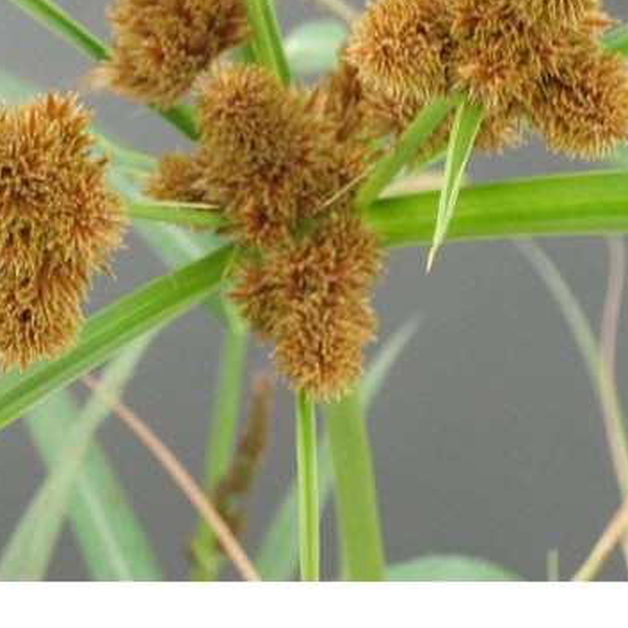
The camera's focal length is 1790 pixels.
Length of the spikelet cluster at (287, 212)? about 45 mm
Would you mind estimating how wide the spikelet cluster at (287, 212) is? about 28 mm
